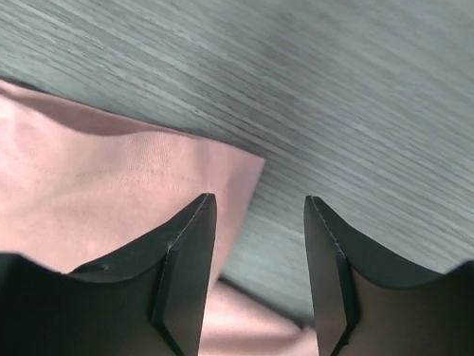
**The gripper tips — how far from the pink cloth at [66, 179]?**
8.6 cm

